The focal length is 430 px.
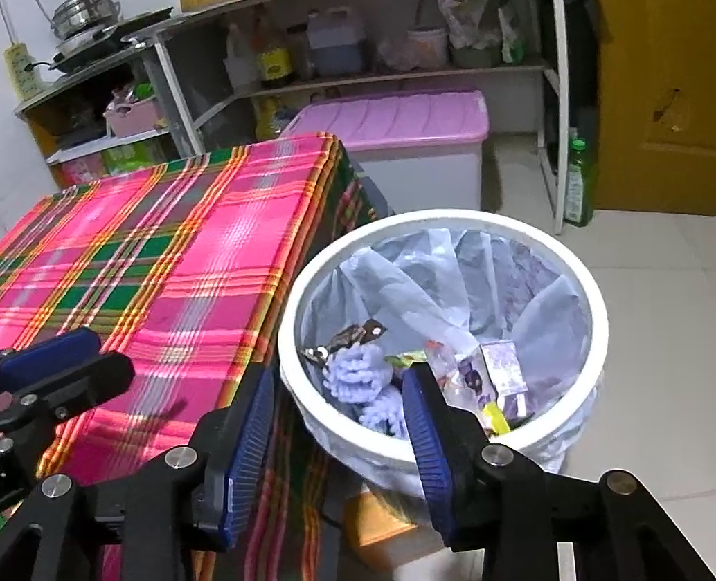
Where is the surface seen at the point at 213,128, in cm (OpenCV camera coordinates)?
(-45.5, -51.1, 122.7)

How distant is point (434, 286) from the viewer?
1.362 ft

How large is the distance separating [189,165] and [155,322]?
320mm

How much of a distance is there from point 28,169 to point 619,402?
6.332ft

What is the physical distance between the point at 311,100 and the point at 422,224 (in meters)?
1.08

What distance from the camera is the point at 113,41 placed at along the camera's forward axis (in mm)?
934

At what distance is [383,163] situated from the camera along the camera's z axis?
96.3cm

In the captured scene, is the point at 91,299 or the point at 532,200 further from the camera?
the point at 532,200

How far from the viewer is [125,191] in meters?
0.54

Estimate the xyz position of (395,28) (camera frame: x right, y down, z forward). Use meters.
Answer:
(0.129, -0.833, 1.170)

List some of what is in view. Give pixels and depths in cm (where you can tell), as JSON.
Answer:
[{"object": "green bottle", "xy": [579, 182], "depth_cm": 97.2}, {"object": "orange box", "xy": [386, 525], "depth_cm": 43.5}, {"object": "purple-lidded bin", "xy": [399, 124], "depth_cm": 97.9}, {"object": "white round trash bin", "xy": [595, 304], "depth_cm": 27.6}, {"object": "yellow door", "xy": [704, 12]}]

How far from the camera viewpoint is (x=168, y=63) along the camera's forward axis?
0.96m

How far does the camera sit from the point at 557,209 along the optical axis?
1.02 m

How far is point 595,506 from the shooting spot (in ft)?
0.22

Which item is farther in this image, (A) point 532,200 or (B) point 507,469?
(A) point 532,200

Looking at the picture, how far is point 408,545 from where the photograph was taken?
1.574 feet

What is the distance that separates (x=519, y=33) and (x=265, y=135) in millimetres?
903
